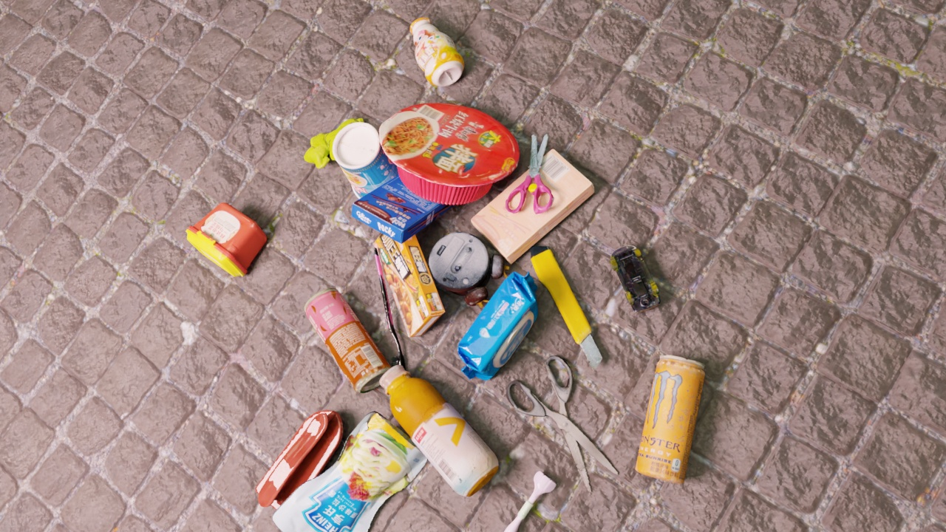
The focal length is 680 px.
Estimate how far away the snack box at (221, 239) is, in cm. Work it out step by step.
Edges: (186, 229), (247, 272)
Real span across the view ~ 11.1 cm
Apparent span = sqrt((247 - 186)**2 + (272 - 229)**2) = 75 px
Distance from the camera = focal length * real span / apparent span = 680 * 11.1 / 75 = 100.6 cm
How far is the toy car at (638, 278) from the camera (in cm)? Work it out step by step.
Edges: (621, 247), (650, 309)
Real span across the view ~ 8.9 cm
Apparent span = sqrt((650 - 621)**2 + (309 - 247)**2) = 68 px
Distance from the camera = focal length * real span / apparent span = 680 * 8.9 / 68 = 89.0 cm
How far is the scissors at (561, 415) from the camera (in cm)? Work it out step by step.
Edges: (517, 380), (590, 491)
Real span across the view ~ 17.1 cm
Apparent span = sqrt((590 - 517)**2 + (491 - 380)**2) = 133 px
Distance from the camera = focal length * real span / apparent span = 680 * 17.1 / 133 = 87.4 cm
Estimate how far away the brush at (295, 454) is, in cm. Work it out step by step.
Edges: (335, 411), (264, 507)
Real span across the view ~ 15.8 cm
Apparent span = sqrt((335 - 264)**2 + (507 - 411)**2) = 119 px
Distance from the camera = focal length * real span / apparent span = 680 * 15.8 / 119 = 90.3 cm
